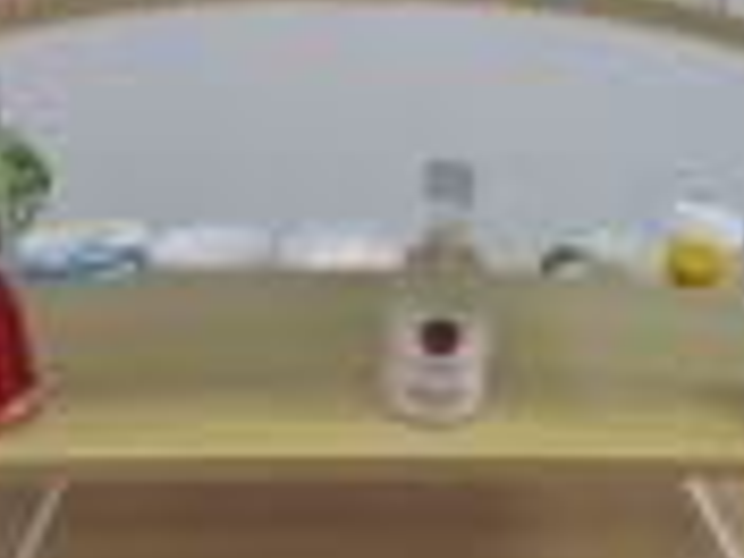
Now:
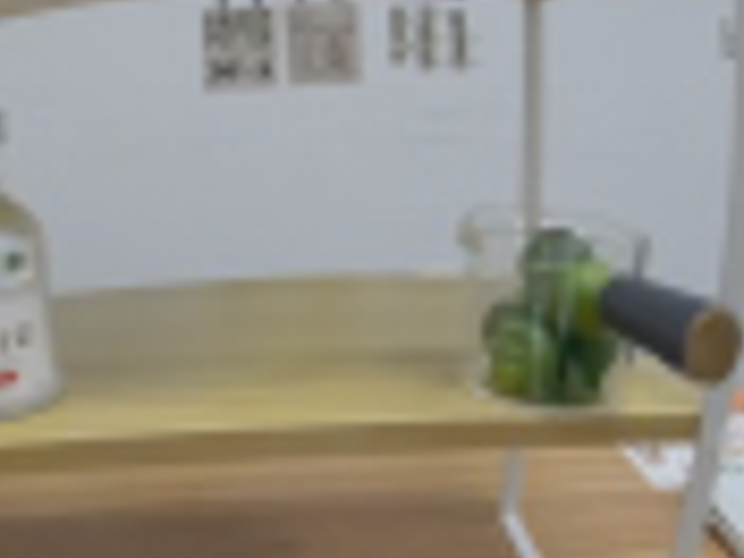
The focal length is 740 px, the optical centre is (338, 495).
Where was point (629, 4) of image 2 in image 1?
out of view
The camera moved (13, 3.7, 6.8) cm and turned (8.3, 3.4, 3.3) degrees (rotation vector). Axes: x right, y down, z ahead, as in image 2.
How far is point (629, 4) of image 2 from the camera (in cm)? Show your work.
In image 1: out of view, so can't triangulate
Depth by eye ≈ 165.1 cm
